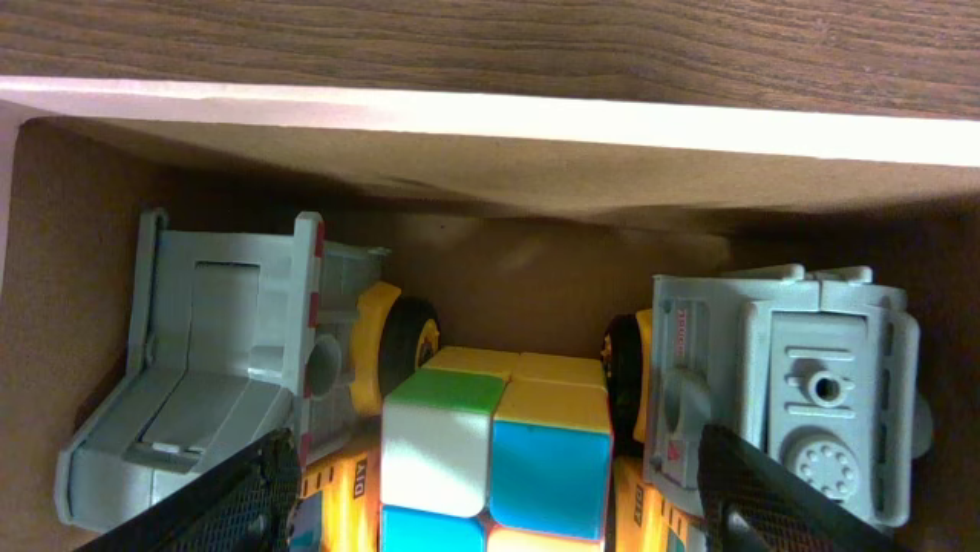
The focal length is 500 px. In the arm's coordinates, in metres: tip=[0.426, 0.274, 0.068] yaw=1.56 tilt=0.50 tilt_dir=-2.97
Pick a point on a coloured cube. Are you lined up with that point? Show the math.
Coloured cube: at (437, 419)
Where the gripper would land: (490, 439)
Gap right in the image ~ -0.011 m
Gap up in the image ~ 0.004 m
Image right, in the arm's axes = (cos(yaw), sin(yaw)) = (cos(1.56), sin(1.56)) = (0.011, 1.000)
Image up, in the arm's axes = (-sin(yaw), cos(yaw)) = (-1.000, 0.011)
Move = gap right * image right + gap up * image up = -0.011 * (0.011, 1.000) + 0.004 * (-1.000, 0.011) = (-0.004, -0.011) m
Goal = tip + move = (0.426, 0.274) + (-0.004, -0.011) = (0.422, 0.263) m
Length of the move = sqrt((-0.004)**2 + (-0.011)**2) = 0.012 m
Lined up (within 0.02 m)? 0.012 < 0.02, so yes
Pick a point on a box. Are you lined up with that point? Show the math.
Box: at (219, 146)
Where the gripper would land: (490, 439)
Gap right in the image ~ -0.048 m
Gap up in the image ~ 0.057 m
Image right, in the arm's axes = (cos(yaw), sin(yaw)) = (cos(1.56), sin(1.56)) = (0.011, 1.000)
Image up, in the arm's axes = (-sin(yaw), cos(yaw)) = (-1.000, 0.011)
Move = gap right * image right + gap up * image up = -0.048 * (0.011, 1.000) + 0.057 * (-1.000, 0.011) = (-0.058, -0.047) m
Goal = tip + move = (0.426, 0.274) + (-0.058, -0.047) = (0.368, 0.227) m
Length of the move = sqrt((-0.058)**2 + (-0.047)**2) = 0.075 m
Lined up (within 0.02 m)? 0.075 >= 0.02, so no
